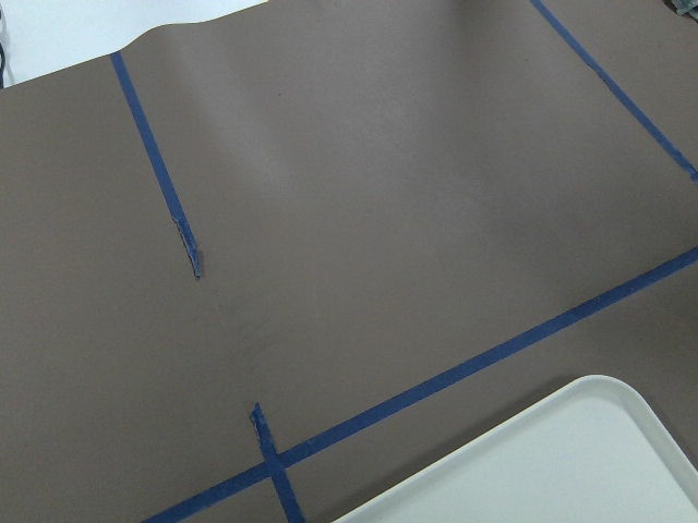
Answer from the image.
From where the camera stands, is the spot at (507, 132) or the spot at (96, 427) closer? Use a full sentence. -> The nearer to the camera, of the spot at (507, 132) and the spot at (96, 427), is the spot at (96, 427).
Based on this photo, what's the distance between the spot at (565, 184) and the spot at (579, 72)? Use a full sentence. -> Going straight from the spot at (565, 184) to the spot at (579, 72) covers 12.8 cm.
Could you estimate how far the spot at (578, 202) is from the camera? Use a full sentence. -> Seen from the camera, the spot at (578, 202) lies at a depth of 41.5 cm.
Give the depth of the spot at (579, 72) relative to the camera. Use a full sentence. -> The spot at (579, 72) sits 47.2 cm from the camera.
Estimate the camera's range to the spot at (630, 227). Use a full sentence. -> The spot at (630, 227) is at a depth of 40.6 cm.
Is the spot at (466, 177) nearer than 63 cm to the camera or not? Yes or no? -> Yes
